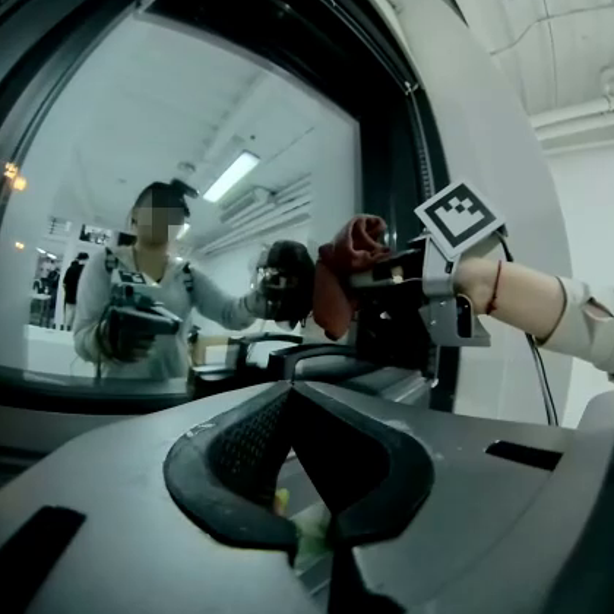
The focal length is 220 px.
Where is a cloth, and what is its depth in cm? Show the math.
Pixel: (354, 252)
Edges: (316, 321), (374, 217)
Size in the image = sqrt((374 - 316)^2 + (321 - 217)^2) = 119 px
Actual size ≈ 14.5 cm
Distance from the camera = focal length * actual size / size in the image = 220 * 14.5 / 119 = 26.8 cm
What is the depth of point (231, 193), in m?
3.086
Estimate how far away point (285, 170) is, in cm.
252.6
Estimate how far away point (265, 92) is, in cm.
139.1
